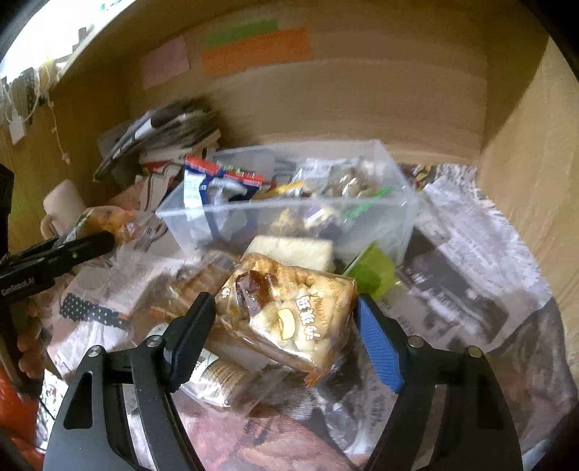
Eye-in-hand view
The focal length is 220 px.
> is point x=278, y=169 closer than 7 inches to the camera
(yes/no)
no
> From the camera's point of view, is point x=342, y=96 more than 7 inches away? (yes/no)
yes
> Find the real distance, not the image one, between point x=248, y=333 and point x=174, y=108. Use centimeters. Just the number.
40.3
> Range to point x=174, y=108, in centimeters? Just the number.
32.2
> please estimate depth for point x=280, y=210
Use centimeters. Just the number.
18.7
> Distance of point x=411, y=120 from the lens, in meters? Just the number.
0.292
